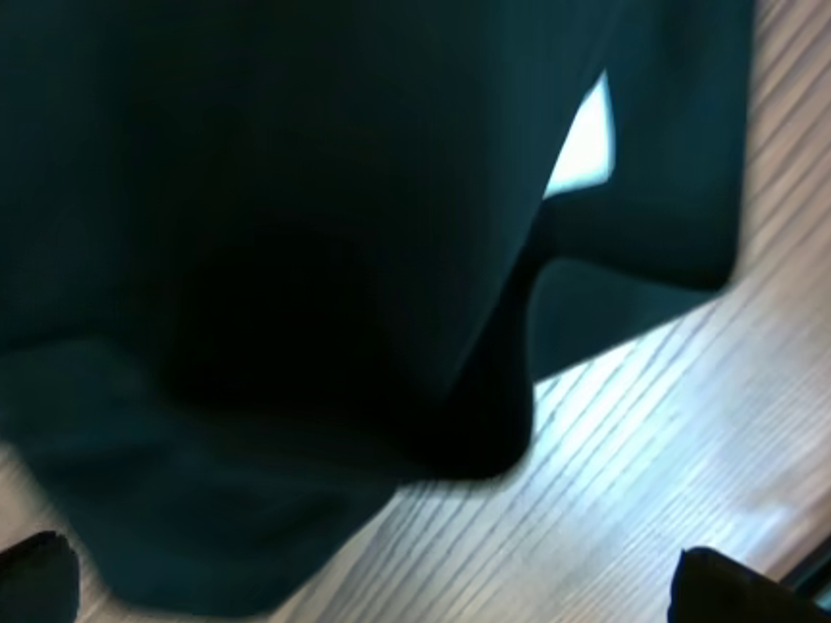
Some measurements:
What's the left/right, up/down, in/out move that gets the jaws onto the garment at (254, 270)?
Roughly 4.0 cm left, 0.5 cm up and 12.4 cm forward.
